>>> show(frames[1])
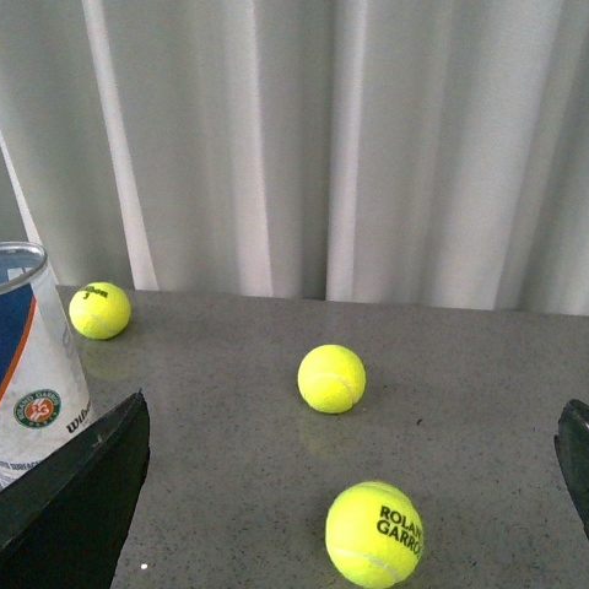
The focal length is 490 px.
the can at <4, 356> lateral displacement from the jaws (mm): 188 to the left
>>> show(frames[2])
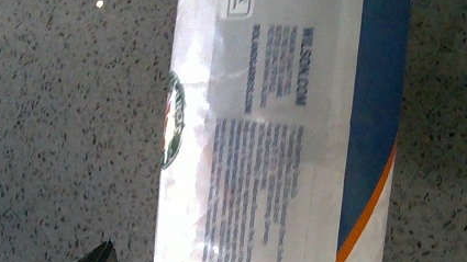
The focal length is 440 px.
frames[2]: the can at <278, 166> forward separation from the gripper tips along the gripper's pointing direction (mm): 20
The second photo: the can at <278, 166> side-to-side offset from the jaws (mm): 2 to the left
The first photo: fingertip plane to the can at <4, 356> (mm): 157
